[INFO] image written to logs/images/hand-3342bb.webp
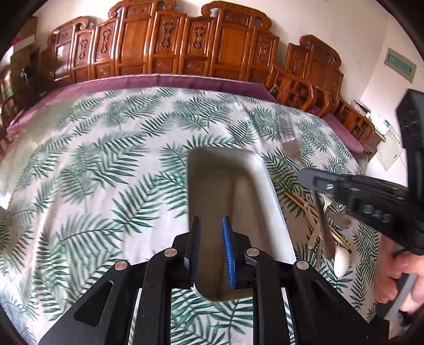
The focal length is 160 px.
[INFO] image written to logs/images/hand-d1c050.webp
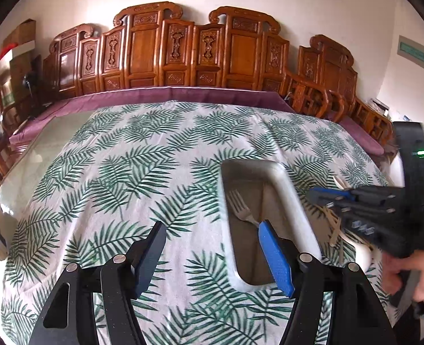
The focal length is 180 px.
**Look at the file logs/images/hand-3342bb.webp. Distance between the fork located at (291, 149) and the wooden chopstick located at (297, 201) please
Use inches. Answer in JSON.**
{"answer_in": 6.2}

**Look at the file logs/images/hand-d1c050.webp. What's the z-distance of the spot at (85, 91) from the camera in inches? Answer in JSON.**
{"answer_in": 40.0}

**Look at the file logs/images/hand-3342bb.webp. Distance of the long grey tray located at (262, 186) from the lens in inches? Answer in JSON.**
{"answer_in": 9.8}

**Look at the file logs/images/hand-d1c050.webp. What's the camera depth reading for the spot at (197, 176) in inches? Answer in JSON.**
{"answer_in": 13.4}

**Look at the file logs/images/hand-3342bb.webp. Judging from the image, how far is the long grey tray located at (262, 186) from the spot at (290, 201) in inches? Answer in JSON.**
{"answer_in": 3.2}

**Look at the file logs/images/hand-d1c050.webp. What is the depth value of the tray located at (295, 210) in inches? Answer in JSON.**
{"answer_in": 10.1}

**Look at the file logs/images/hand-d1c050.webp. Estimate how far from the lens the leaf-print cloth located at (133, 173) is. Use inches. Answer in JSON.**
{"answer_in": 13.0}

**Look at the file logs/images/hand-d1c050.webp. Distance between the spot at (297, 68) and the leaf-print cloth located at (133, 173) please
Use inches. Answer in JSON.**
{"answer_in": 54.4}

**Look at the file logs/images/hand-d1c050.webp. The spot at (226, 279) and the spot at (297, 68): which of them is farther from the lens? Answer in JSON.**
{"answer": "spot at (297, 68)"}

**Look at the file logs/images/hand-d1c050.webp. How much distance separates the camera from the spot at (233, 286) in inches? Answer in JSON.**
{"answer_in": 7.7}

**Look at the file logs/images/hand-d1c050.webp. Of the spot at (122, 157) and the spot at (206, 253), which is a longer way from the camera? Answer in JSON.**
{"answer": "spot at (122, 157)"}

